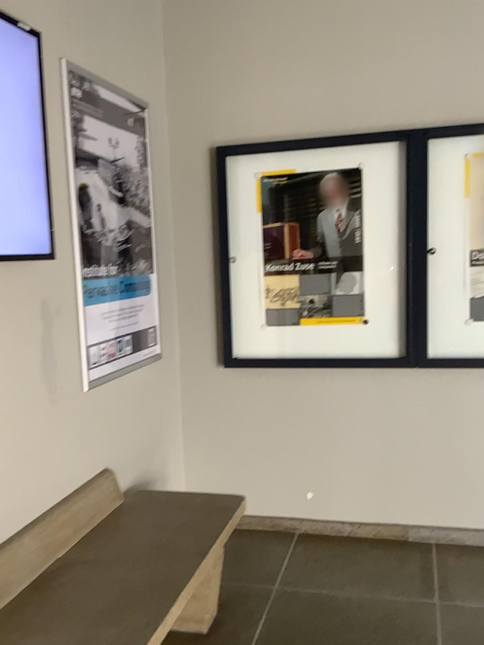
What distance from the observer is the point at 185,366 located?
154 inches

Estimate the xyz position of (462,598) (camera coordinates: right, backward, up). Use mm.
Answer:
(919, -3091, -1151)

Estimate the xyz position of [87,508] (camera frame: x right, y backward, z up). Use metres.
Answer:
(-0.57, -2.72, -0.69)

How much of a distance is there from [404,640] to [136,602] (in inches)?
45.9

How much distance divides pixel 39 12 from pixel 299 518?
2.67 metres

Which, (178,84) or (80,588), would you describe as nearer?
(80,588)

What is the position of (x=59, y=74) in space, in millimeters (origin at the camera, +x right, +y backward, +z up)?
(-660, -2701, 898)

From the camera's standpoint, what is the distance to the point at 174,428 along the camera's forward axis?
389 centimetres

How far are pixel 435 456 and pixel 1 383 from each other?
7.45 ft

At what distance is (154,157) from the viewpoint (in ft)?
12.6

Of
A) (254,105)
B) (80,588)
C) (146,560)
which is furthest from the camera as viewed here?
(254,105)

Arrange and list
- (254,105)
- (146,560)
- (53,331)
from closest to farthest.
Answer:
1. (146,560)
2. (53,331)
3. (254,105)

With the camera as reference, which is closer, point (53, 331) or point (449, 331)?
point (53, 331)

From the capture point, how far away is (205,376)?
3911 millimetres

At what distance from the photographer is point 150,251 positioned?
3533 mm

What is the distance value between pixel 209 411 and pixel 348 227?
3.91 feet

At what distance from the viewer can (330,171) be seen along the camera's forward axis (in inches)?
145

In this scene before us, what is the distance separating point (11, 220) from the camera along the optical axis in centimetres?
225

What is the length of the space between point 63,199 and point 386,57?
1768mm

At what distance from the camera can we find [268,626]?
2867 mm

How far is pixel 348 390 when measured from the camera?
378 centimetres

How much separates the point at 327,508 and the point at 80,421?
1.59 m
